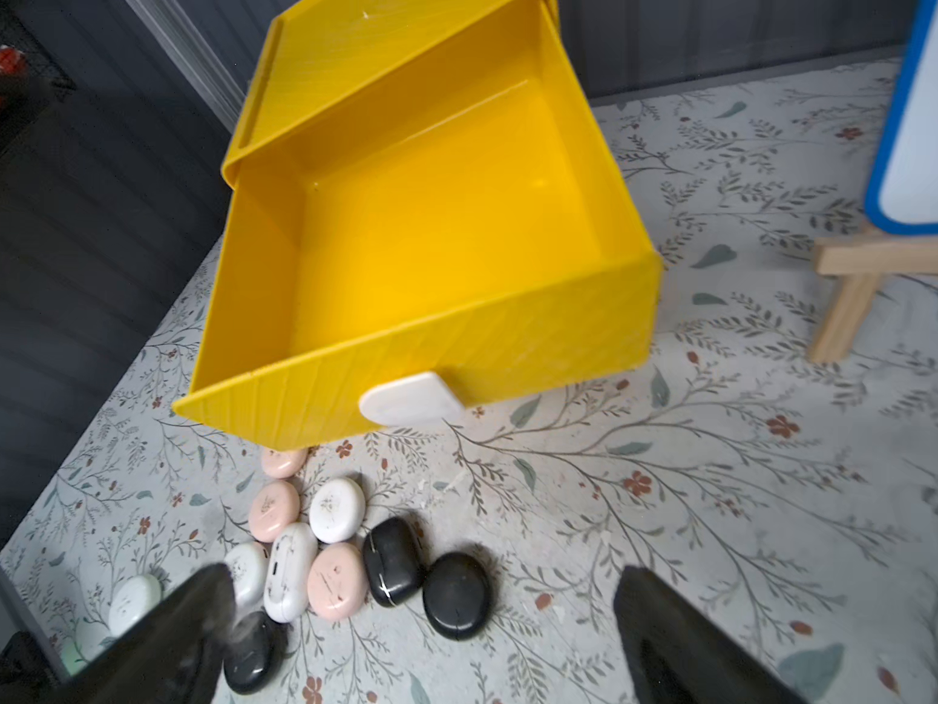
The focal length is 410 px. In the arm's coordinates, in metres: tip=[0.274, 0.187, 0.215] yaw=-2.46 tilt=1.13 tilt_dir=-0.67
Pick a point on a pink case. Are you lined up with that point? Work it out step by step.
Pink case: pixel (339, 583)
Going straight down, the gripper lands at: (566, 639)
Gap right in the image ≈ -0.155 m
Gap up in the image ≈ 0.032 m
Image right, in the arm's axes = (cos(yaw), sin(yaw)) = (cos(-2.46), sin(-2.46)) = (-0.777, -0.630)
Image up, in the arm's axes = (-sin(yaw), cos(yaw)) = (0.630, -0.777)
Move = gap right × image right + gap up × image up = -0.155 × (-0.777, -0.630) + 0.032 × (0.630, -0.777) = (0.141, 0.073) m
New position = tip + move = (0.274, 0.187) + (0.141, 0.073) = (0.415, 0.260) m
Distance to move = √(0.141² + 0.073²) = 0.159 m
Lined up (within 0.02 m)? 0.159 ≥ 0.02, so no
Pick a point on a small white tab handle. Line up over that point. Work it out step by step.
Small white tab handle: pixel (416, 399)
Going straight down, the gripper lands at: (566, 639)
Gap right in the image ≈ -0.017 m
Gap up in the image ≈ 0.064 m
Image right, in the arm's axes = (cos(yaw), sin(yaw)) = (cos(-2.46), sin(-2.46)) = (-0.777, -0.630)
Image up, in the arm's axes = (-sin(yaw), cos(yaw)) = (0.630, -0.777)
Move = gap right × image right + gap up × image up = -0.017 × (-0.777, -0.630) + 0.064 × (0.630, -0.777) = (0.054, -0.039) m
New position = tip + move = (0.274, 0.187) + (0.054, -0.039) = (0.328, 0.148) m
Distance to move = √(0.054² + (-0.039)²) = 0.067 m
Lined up before moving (within 0.02 m)? 0.067 ≥ 0.02, so no
